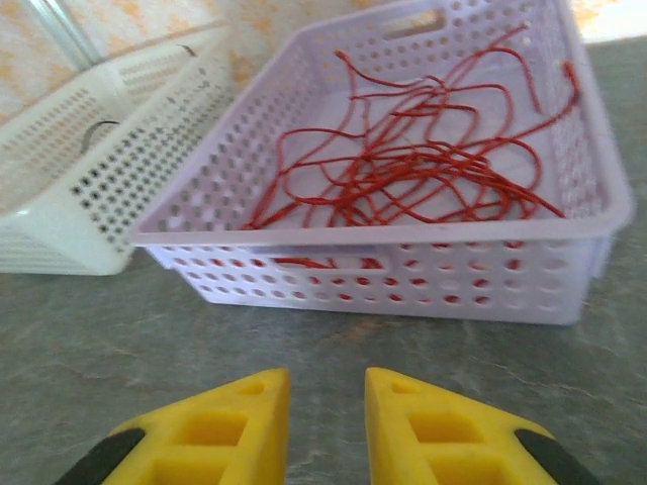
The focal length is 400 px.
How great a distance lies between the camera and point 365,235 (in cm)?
17.1

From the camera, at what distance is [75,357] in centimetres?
29.9

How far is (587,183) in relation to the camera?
0.177m

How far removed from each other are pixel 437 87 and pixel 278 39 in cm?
24.4

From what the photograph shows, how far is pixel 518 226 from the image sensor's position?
14.7cm

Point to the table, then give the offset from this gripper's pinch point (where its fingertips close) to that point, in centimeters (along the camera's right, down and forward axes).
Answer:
(121, 333), offset (-15.9, 3.8, 20.9)

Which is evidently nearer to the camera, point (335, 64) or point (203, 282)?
point (203, 282)

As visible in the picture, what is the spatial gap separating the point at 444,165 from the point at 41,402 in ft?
1.127

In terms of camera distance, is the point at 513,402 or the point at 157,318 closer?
the point at 513,402

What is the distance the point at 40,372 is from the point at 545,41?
47.7 cm

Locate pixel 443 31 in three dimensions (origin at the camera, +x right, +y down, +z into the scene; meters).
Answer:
(0.118, -0.211, 0.398)

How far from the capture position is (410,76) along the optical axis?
1.429 feet

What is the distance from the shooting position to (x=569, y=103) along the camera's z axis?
0.210m

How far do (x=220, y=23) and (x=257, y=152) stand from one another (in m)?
0.295

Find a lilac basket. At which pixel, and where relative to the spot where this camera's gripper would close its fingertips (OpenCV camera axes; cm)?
(384,273), offset (2.8, -1.8, 10.3)

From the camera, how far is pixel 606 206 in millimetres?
147

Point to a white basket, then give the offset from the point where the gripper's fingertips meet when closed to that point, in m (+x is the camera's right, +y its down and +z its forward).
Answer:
(91, 192), offset (-0.189, -0.073, 0.220)

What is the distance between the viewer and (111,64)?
0.550 metres

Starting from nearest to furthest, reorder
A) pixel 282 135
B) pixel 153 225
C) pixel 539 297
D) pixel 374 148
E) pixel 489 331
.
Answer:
pixel 539 297
pixel 489 331
pixel 153 225
pixel 374 148
pixel 282 135

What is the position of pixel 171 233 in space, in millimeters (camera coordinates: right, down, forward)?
(-88, -3, 222)
